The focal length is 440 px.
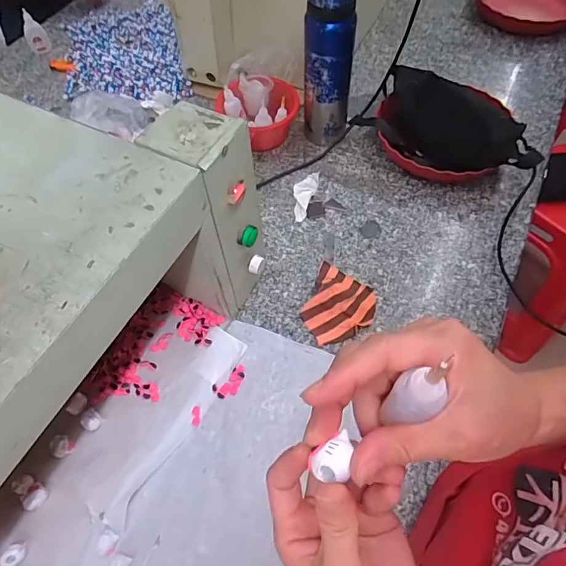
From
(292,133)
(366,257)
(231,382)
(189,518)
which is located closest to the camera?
(189,518)

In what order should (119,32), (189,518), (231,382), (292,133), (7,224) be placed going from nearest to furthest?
(7,224) → (189,518) → (231,382) → (292,133) → (119,32)

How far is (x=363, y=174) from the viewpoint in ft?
2.629

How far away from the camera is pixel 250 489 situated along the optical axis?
533mm

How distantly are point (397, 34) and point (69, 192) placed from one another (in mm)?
922

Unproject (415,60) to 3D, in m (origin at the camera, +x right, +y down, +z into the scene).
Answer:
(0.298, -0.499, 0.981)

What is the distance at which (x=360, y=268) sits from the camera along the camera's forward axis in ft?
2.272

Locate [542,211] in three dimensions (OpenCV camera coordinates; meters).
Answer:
(0.635, -0.175, 1.066)

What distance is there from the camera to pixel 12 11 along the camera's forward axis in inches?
51.19

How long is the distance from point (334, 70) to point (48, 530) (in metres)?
0.743

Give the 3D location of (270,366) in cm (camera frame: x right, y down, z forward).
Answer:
(-1.8, 11.7, 61.2)

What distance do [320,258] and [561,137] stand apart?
4.963ft

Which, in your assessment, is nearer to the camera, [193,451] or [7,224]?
[7,224]

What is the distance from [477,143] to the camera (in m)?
0.719

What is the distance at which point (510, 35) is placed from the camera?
1000mm

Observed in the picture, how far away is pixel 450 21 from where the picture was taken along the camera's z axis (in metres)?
1.050

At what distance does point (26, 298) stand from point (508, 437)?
13.46 inches

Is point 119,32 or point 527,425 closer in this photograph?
point 527,425

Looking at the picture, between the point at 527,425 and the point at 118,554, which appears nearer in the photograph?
the point at 527,425

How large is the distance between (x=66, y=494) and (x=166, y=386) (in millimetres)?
163

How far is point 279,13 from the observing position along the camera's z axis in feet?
2.685

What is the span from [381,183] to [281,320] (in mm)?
326

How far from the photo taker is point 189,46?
85.2 cm
